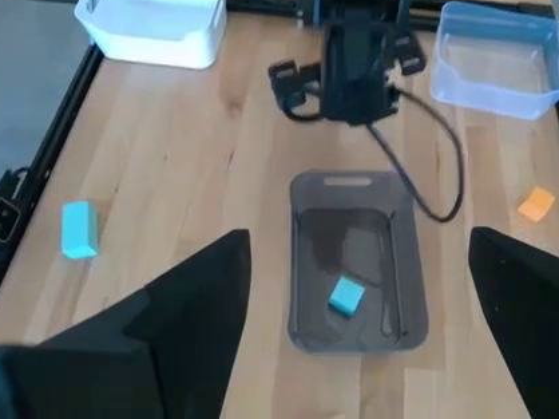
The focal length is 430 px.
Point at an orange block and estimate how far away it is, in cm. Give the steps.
Pixel: (535, 206)
Edges: (527, 218), (546, 192)
Span in the image = √((546 − 527)² + (218 − 192)²) = 32 px
Real span ≈ 4.2 cm
Distance = focal length × real span / span in the image = 430 × 4.2 / 32 = 56.4 cm
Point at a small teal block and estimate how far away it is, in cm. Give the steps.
Pixel: (78, 210)
Edges: (79, 201), (79, 257)
Span in the image = 257 − 201 = 56 px
Real span ≈ 6.8 cm
Distance = focal length × real span / span in the image = 430 × 6.8 / 56 = 52.2 cm
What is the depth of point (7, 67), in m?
1.706
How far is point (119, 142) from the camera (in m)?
0.614
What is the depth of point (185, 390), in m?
0.067
